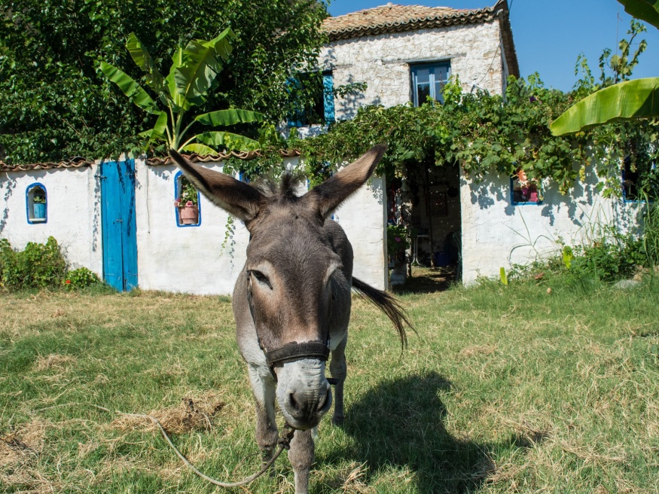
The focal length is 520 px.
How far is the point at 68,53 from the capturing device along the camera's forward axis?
13698 millimetres

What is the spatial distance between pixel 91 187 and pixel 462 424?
10.4 m

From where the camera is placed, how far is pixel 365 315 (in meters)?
8.26

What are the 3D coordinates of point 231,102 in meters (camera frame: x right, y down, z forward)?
(-2.64, -3.88, 13.82)

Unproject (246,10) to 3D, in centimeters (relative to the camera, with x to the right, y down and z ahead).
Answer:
(-227, -647, 1407)

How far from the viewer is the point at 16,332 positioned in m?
6.88

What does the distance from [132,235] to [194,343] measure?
5702 millimetres

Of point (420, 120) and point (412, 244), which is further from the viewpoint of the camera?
point (412, 244)

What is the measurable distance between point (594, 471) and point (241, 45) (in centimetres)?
1373

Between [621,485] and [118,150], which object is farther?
[118,150]

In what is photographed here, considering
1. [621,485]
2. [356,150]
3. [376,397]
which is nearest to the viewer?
[621,485]

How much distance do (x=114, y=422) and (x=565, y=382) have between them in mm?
3806

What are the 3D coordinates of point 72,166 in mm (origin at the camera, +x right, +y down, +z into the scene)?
(-5845, -1842, 11612)

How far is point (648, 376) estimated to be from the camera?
14.3 ft

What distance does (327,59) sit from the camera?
1671 cm

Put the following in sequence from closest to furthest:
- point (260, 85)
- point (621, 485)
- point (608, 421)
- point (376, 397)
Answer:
point (621, 485) → point (608, 421) → point (376, 397) → point (260, 85)

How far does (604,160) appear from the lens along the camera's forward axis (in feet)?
31.0

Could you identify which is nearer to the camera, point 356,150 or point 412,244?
point 356,150

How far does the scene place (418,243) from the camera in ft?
55.7

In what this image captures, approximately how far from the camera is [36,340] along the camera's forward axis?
6.34 meters

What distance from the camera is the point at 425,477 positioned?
3277 mm

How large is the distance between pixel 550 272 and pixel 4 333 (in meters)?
8.74

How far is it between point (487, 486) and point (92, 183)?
11.0 metres
